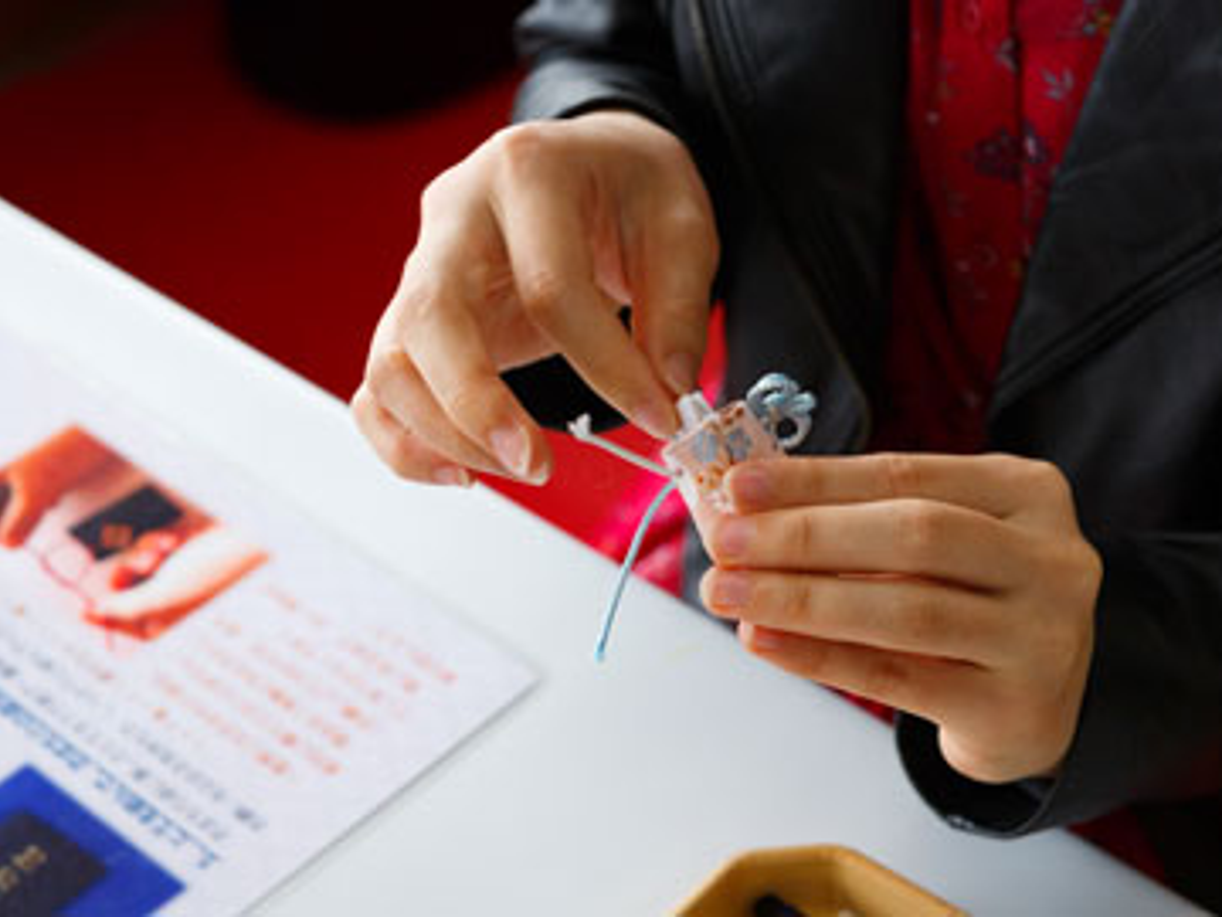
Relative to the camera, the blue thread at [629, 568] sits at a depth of 30.5 inches.
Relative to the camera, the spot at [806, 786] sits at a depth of 30.9 inches.
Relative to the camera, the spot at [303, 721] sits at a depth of 31.5 inches.
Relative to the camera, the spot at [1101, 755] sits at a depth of 30.8 inches.
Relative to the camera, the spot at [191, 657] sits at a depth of 32.1 inches.
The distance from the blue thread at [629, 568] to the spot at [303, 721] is 4.3 inches.
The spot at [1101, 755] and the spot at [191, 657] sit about 10.5 inches from each other.
